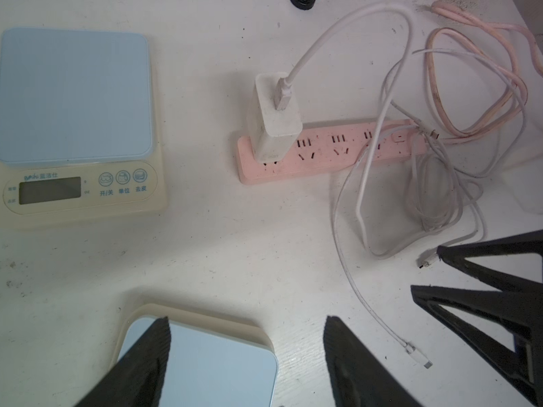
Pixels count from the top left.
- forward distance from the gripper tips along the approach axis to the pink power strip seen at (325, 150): 7.2 in
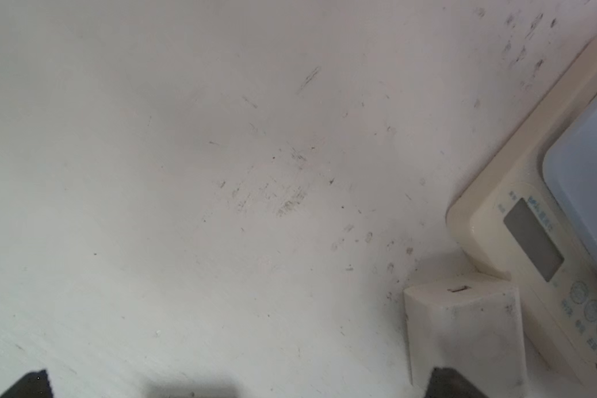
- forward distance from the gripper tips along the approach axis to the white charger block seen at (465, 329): 3.1 in
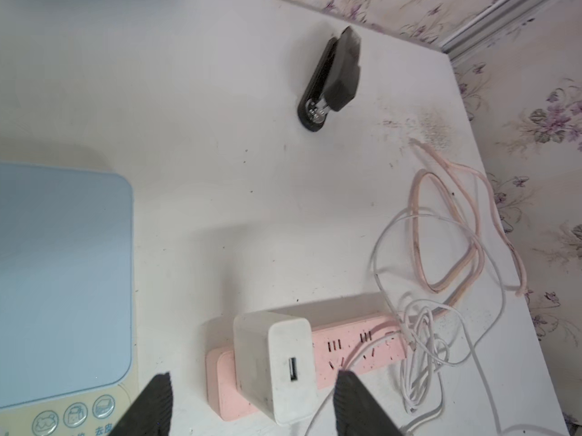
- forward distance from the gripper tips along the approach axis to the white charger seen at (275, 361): 2.4 in
